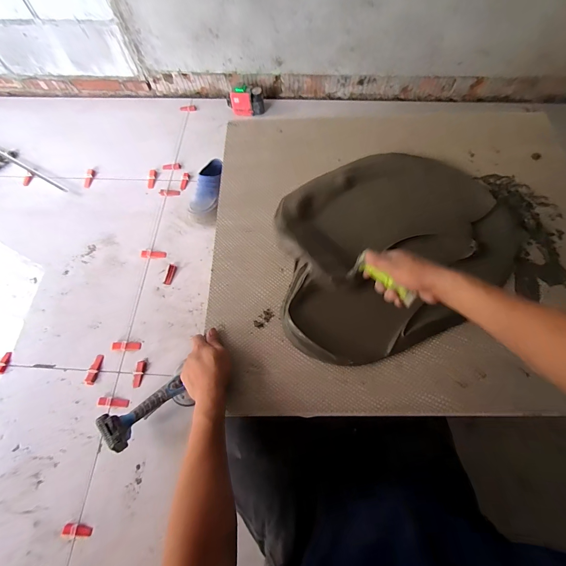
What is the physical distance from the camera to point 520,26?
3.603ft

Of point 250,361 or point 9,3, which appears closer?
point 250,361

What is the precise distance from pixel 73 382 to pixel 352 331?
34.95 inches

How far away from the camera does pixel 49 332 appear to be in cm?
98.5

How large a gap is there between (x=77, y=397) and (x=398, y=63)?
166.9cm

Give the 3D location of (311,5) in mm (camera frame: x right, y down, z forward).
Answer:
(99, -967, 1044)

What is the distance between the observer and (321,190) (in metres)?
0.70

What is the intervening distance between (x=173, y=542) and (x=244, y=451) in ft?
0.74

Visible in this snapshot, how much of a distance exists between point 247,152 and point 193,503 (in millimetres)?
734

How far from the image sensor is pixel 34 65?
134.2 centimetres

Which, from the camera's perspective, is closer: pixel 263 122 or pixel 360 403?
pixel 360 403

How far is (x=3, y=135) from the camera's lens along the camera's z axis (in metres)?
1.46

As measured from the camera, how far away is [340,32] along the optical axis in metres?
1.12

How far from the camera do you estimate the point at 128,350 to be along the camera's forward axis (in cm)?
95.2

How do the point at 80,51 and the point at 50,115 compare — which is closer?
the point at 80,51

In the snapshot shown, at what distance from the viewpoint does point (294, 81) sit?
131.7cm

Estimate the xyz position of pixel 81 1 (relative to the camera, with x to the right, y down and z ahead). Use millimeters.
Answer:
(-747, -1040, 1110)

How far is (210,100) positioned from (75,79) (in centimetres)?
63.7

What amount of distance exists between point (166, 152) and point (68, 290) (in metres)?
0.91

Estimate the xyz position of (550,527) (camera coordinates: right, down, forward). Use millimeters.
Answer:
(574, 523, 643)

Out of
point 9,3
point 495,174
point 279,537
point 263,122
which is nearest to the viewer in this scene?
point 279,537

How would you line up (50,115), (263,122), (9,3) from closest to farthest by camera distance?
(263,122) → (9,3) → (50,115)

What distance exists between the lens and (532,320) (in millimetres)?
363
